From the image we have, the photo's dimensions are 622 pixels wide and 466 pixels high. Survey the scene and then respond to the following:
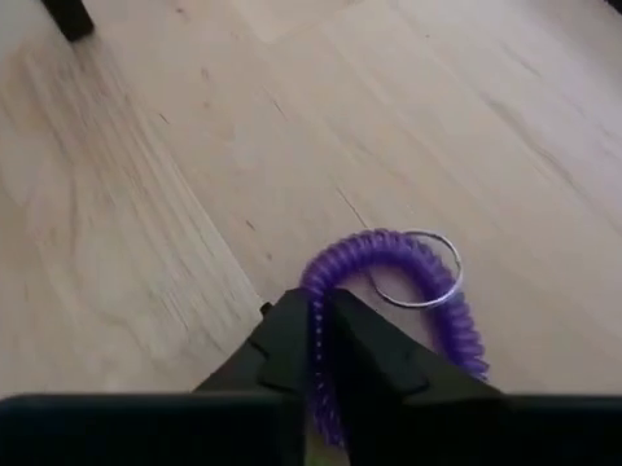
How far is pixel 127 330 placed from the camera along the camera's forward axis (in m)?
0.091

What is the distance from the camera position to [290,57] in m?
0.115

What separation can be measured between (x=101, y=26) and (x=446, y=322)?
12.2 cm

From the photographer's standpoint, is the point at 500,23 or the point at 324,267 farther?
the point at 500,23

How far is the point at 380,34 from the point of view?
119 millimetres

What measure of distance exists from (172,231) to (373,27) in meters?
0.079

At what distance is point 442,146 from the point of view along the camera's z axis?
0.110 meters

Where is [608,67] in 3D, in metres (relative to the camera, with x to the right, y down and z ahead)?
(0.080, -0.045, 0.120)

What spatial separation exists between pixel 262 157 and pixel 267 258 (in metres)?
0.026

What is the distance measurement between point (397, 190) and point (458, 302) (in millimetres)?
30

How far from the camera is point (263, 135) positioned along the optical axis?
0.352ft

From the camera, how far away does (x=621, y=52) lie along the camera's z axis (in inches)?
4.78

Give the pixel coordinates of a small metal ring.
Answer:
(425, 269)

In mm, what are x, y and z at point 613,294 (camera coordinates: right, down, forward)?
(69, 14, 101)

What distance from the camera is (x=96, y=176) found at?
0.332 ft

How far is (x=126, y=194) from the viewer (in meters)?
0.100

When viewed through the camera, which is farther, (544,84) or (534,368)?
(544,84)
